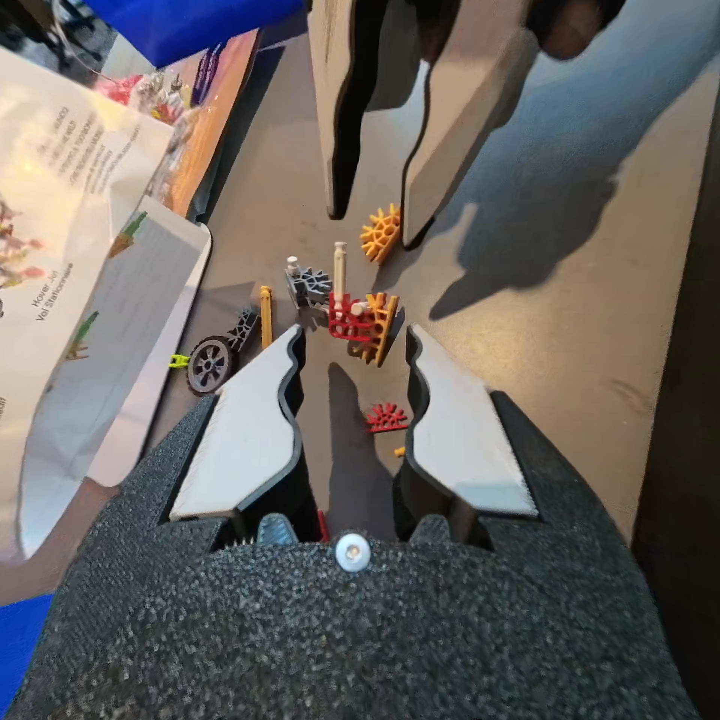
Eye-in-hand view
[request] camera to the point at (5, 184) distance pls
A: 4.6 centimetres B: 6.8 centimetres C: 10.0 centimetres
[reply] C
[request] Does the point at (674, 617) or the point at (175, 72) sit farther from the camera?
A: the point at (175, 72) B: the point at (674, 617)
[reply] A
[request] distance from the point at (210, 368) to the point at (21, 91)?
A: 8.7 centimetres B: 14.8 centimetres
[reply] B
